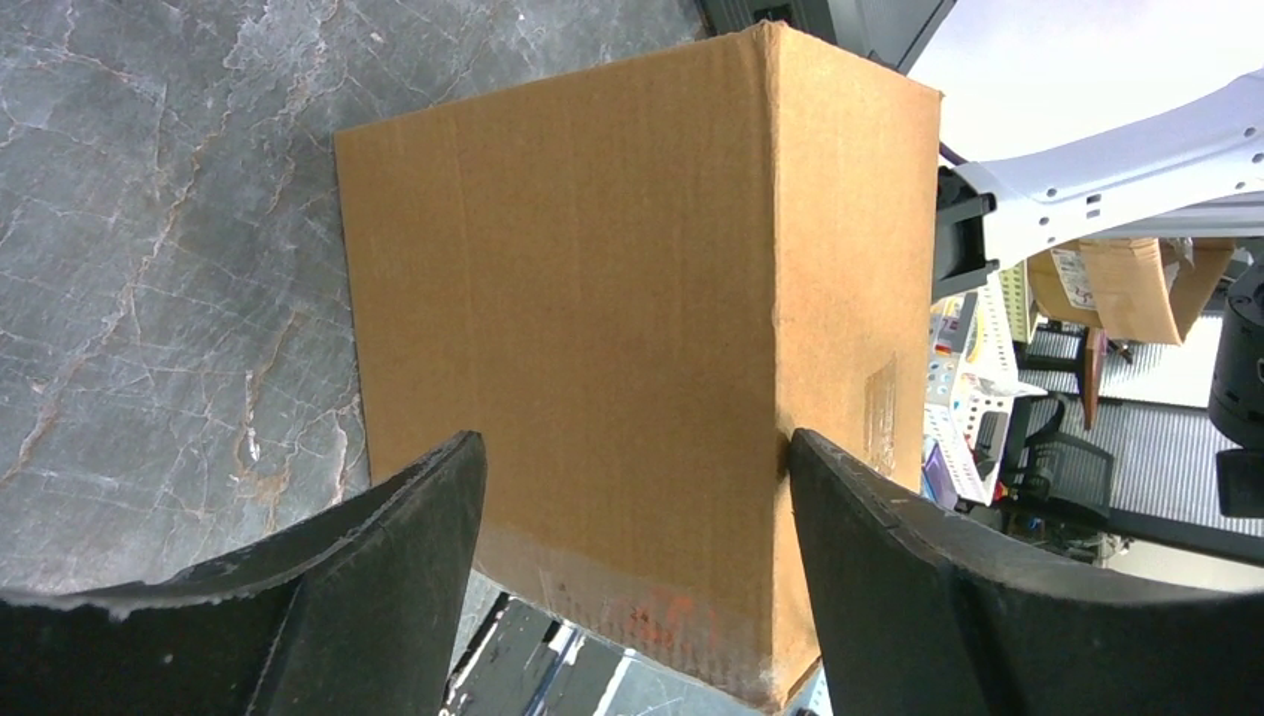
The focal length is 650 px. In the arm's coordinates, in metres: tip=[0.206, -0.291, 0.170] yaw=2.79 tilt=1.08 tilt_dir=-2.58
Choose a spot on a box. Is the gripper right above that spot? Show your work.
Box: pixel (643, 224)
Where the gripper would land: (327, 379)
Error right in the image ≈ 0.009 m
Error up in the image ≈ 0.050 m
Image right, in the arm's axes = (cos(yaw), sin(yaw)) = (cos(2.79), sin(2.79)) = (-0.939, 0.344)
Image up, in the arm's axes = (-sin(yaw), cos(yaw)) = (-0.344, -0.939)
Move = error right × image right + error up × image up = 0.009 × (-0.939, 0.344) + 0.050 × (-0.344, -0.939) = (-0.026, -0.044) m
New position = tip + move = (0.206, -0.291) + (-0.026, -0.044) = (0.180, -0.335) m
Distance to move = √((-0.026)² + (-0.044)²) = 0.051 m
Lined up (within 0.02 m)? 0.051 ≥ 0.02, so no
